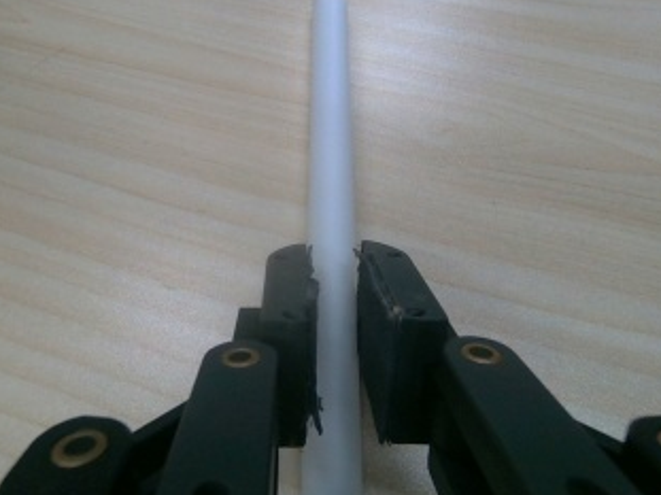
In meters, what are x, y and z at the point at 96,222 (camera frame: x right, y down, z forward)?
(-0.066, -0.007, 0.125)

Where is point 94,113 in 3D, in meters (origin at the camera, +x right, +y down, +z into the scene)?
(-0.077, -0.044, 0.144)

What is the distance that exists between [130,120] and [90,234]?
1.67 inches

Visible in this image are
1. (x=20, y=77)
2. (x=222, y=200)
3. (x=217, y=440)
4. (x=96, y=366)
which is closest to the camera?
(x=217, y=440)

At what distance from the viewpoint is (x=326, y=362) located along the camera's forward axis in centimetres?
8.7

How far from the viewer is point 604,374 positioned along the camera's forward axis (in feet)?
0.364

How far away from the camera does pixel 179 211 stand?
5.02 inches

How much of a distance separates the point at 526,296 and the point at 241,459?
0.301ft

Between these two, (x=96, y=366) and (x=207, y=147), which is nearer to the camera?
(x=96, y=366)

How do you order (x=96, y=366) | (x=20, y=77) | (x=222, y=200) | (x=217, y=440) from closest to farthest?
(x=217, y=440) < (x=96, y=366) < (x=222, y=200) < (x=20, y=77)

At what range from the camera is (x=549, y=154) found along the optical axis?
141 mm

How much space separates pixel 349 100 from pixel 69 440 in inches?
4.72

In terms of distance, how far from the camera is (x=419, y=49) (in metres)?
0.161

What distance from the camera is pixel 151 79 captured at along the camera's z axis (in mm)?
152

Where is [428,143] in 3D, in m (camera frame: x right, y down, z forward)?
(0.029, -0.031, 0.142)

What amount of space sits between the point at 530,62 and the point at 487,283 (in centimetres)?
8.4

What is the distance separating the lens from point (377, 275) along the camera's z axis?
0.087m

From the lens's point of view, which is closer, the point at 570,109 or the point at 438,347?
the point at 438,347

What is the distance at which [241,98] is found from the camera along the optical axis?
5.84 inches

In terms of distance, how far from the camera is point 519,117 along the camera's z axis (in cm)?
14.7

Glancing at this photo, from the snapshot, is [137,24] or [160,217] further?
[137,24]

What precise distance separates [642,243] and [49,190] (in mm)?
165

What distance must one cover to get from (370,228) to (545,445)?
0.074m
